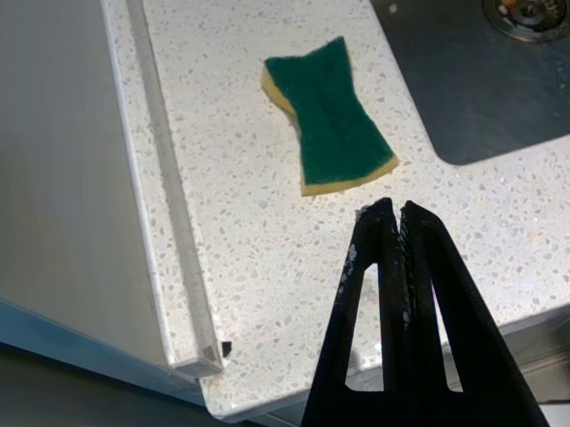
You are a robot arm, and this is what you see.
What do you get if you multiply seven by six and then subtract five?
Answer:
Thirty-seven
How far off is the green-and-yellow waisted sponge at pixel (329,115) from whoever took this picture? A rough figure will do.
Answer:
approximately 330mm
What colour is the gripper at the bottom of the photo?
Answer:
The gripper is black.
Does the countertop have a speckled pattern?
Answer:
Yes, it does.
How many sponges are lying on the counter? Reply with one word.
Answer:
One
